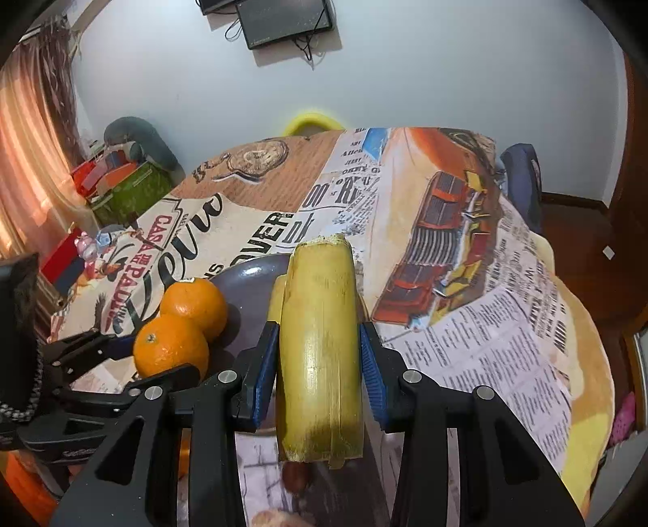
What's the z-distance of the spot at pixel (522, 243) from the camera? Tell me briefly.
9.2 inches, roughly.
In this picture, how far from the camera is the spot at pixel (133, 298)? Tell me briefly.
About 11.1 inches from the camera.
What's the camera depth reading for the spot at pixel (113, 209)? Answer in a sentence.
I'd say 42.8 inches.
